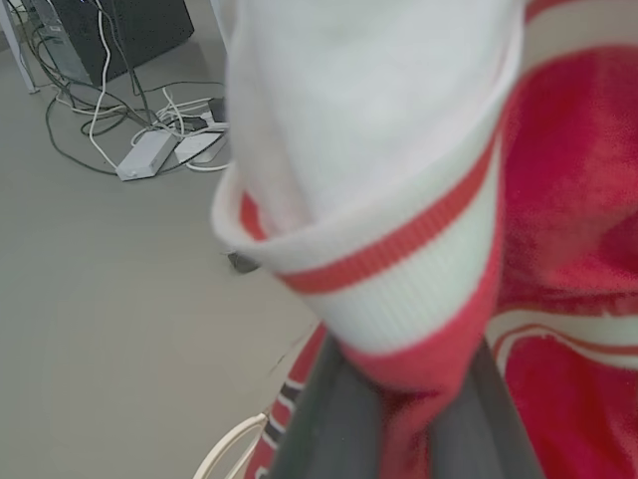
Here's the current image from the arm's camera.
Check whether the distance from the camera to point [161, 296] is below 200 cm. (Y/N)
Y
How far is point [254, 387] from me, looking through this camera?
74.6 cm
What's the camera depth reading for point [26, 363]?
89.3 cm
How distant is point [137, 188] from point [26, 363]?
47.9 cm
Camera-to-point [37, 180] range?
138.1 cm
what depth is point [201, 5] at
221.8 cm
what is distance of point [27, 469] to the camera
74.4 cm
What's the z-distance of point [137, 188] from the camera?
124.2 cm
